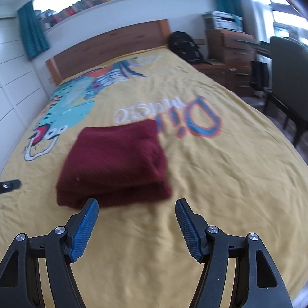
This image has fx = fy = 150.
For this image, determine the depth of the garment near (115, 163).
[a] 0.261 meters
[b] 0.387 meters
a
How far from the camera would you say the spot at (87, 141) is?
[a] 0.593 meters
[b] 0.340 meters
b
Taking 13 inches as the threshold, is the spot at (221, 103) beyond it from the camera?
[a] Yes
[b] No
a
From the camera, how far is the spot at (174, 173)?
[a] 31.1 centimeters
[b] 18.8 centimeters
a
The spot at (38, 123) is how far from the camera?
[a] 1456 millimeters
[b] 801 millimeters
b
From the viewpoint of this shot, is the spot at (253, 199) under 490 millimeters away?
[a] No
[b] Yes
b
